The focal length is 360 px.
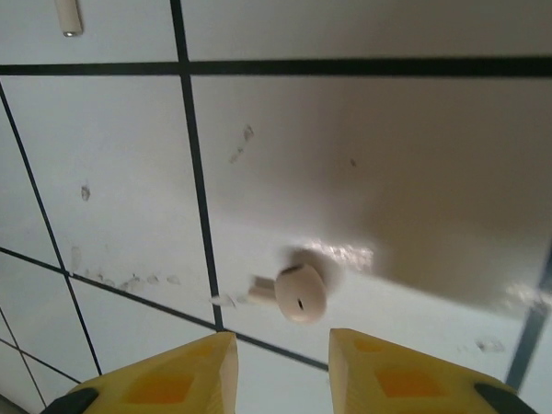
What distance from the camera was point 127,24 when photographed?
0.360 ft

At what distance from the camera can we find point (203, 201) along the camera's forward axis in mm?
124

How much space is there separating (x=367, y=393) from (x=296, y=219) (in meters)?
0.058

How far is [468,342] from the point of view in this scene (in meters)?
0.100

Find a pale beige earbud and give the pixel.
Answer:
[297, 294]

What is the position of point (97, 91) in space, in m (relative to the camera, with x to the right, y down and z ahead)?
(-0.063, -0.040, 0.127)

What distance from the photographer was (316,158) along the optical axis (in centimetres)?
9.9

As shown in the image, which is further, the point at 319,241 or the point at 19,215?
the point at 19,215

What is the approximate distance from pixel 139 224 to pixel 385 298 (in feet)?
0.319

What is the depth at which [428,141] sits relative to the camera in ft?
0.277

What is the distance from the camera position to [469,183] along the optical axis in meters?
0.084

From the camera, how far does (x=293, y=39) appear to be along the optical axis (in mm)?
89

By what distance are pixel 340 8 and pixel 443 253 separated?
0.064 metres

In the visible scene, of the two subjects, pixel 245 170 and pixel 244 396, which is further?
pixel 244 396

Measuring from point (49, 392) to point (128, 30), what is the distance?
29.8 centimetres

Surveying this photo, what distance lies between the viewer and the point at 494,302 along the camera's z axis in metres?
0.092

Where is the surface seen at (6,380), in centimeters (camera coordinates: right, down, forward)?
(-24.5, 15.8, 32.3)
